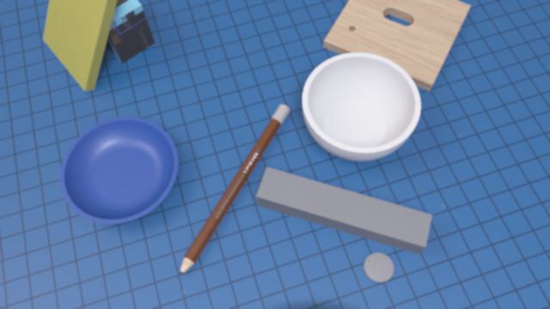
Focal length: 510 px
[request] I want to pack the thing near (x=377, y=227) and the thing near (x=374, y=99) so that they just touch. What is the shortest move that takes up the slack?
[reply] 0.021 meters
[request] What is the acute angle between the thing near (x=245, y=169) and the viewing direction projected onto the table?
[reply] 31°
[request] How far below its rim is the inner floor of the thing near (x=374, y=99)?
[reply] 0.034 meters
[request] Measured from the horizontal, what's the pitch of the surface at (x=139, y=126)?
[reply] 52°
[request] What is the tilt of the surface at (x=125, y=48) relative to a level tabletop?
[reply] 90°
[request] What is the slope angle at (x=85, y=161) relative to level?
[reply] 37°
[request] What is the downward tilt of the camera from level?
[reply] 64°
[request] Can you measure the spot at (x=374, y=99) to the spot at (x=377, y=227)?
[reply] 0.107 meters
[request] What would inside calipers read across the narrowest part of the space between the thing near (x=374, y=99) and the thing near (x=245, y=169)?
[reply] 0.017 meters
